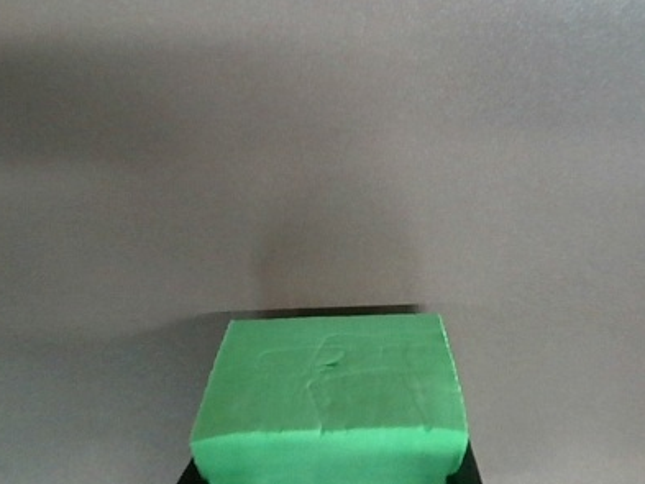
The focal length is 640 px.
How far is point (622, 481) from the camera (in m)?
0.222
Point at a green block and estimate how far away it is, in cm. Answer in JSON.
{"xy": [330, 437], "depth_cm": 13.3}
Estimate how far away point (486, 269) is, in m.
0.192
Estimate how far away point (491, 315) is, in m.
0.198
